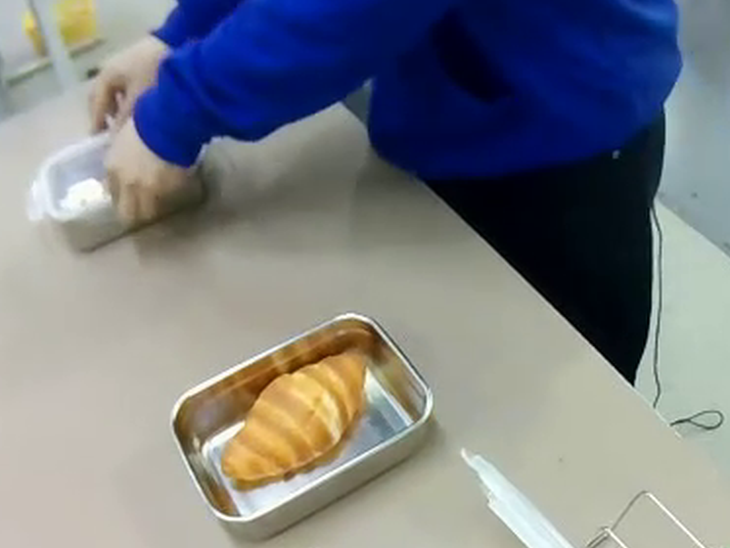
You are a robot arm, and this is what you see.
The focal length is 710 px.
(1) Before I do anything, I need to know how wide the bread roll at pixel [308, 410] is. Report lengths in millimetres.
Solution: about 71 millimetres
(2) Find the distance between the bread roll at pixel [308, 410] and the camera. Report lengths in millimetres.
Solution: about 530 millimetres
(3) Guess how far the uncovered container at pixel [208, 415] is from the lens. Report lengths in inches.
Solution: about 21.3 inches
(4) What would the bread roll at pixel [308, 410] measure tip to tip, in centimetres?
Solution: about 12.8 centimetres
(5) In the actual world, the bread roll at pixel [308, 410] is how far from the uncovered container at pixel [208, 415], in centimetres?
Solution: about 8.8 centimetres
